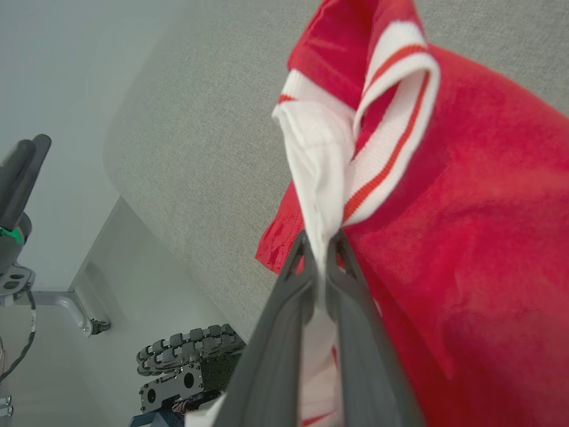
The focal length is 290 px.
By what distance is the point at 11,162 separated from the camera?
0.191m

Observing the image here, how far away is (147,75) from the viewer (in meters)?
0.468

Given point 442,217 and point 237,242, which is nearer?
point 442,217

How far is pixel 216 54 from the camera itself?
0.358 m

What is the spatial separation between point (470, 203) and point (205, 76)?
0.329 metres

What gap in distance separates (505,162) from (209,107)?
293mm

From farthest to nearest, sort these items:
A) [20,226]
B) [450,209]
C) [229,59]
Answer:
[229,59]
[20,226]
[450,209]

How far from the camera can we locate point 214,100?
0.334m

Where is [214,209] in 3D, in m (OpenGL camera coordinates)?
(-0.068, 0.004, -0.296)

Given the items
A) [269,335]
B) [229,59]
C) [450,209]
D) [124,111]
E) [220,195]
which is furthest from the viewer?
[124,111]

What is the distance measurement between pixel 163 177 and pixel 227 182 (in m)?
0.120

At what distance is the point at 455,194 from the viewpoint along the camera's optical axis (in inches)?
5.90

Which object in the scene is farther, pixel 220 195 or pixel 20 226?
pixel 220 195

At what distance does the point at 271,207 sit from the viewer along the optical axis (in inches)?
9.85

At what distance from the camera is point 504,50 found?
17.0cm

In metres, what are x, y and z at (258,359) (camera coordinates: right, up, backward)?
(-0.005, -0.030, -0.061)

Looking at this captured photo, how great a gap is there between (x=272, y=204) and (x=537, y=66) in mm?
202

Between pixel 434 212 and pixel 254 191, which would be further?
pixel 254 191

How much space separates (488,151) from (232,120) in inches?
9.22

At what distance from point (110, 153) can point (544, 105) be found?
544mm

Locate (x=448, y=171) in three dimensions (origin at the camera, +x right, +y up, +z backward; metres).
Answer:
(0.092, 0.023, -0.156)

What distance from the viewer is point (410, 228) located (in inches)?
6.26

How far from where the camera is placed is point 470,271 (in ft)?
0.459
